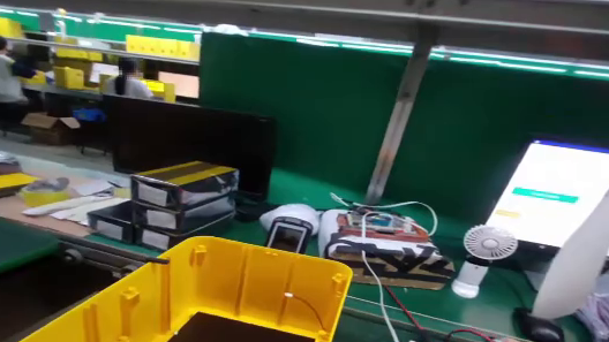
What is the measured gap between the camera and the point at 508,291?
73.1 cm

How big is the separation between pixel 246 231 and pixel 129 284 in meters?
0.604

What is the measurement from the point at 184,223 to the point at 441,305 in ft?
1.924

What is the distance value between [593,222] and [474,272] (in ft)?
1.324

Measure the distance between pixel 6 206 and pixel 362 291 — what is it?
84.3 centimetres

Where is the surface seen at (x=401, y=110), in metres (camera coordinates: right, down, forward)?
(0.230, -0.185, 0.880)

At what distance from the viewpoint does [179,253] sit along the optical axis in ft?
1.705

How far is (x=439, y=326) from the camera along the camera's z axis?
1.924 feet

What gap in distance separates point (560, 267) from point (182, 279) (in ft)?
1.658

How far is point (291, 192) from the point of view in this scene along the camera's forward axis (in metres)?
1.131

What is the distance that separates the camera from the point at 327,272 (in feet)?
1.566

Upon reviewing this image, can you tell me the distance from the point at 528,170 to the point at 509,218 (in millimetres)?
147

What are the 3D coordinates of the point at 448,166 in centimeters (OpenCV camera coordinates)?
(42.7, -1.5, 107.2)

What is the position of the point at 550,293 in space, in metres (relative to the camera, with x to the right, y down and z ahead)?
(0.286, 0.188, 0.392)

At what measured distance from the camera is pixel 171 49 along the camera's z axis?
437.9 centimetres

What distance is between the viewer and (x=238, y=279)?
20.70 inches

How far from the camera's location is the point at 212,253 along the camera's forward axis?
0.518 m

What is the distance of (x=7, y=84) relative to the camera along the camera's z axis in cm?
366.3
